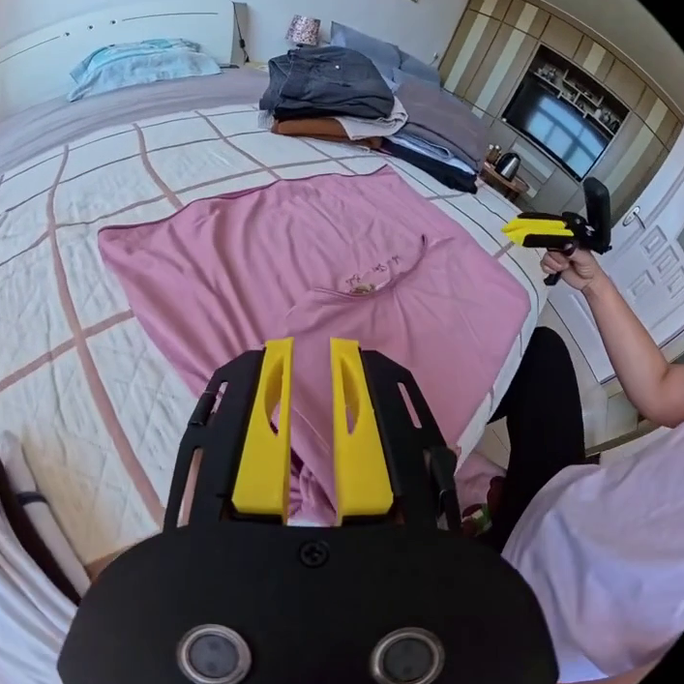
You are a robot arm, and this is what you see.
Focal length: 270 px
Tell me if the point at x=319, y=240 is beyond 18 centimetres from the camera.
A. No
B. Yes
B
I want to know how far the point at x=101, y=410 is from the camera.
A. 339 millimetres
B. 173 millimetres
B
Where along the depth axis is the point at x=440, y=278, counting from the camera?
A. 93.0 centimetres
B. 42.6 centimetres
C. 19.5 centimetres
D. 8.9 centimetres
B
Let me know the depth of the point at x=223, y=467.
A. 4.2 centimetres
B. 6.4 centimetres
B
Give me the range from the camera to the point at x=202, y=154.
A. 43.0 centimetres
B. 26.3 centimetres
A
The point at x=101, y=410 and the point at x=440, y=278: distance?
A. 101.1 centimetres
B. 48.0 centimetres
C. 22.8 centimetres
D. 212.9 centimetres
B
